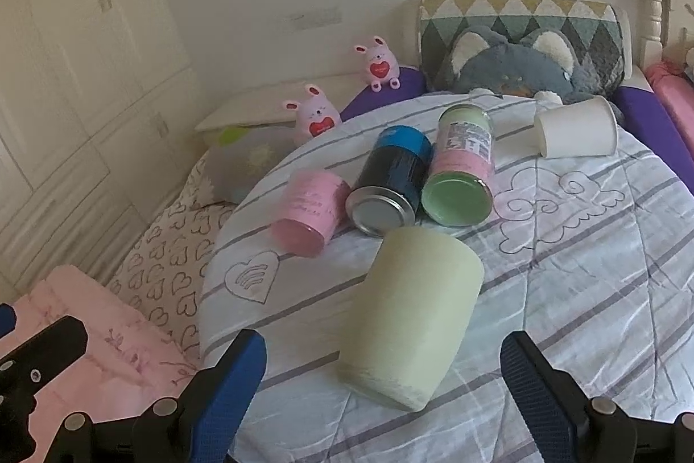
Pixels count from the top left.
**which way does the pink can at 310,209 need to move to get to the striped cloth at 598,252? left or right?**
right

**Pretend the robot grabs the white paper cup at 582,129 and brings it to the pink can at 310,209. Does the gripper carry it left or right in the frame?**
left

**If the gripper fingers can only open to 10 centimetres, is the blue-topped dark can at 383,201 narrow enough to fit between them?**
Yes

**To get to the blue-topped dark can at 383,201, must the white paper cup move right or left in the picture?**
left

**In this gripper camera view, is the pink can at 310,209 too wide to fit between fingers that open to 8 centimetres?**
No

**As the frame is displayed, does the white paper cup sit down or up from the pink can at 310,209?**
up

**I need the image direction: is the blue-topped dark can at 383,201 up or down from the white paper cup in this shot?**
down

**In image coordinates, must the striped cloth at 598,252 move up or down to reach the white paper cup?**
up

